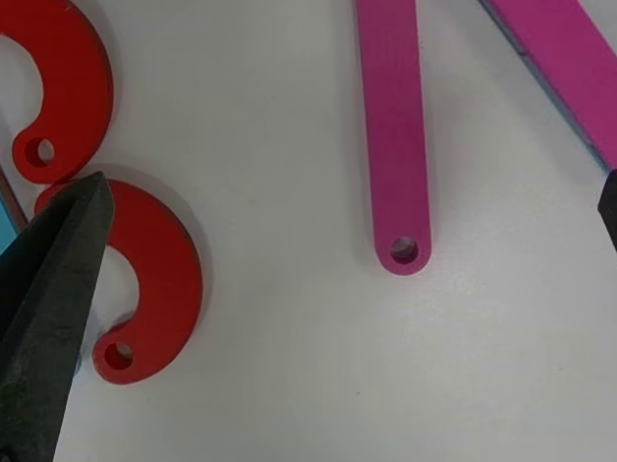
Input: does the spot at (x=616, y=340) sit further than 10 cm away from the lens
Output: Yes.
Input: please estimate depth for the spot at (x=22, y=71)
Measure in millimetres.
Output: 203
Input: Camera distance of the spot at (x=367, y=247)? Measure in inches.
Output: 8.3
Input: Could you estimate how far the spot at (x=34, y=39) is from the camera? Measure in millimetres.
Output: 195
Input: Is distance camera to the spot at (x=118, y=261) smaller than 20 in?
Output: Yes.
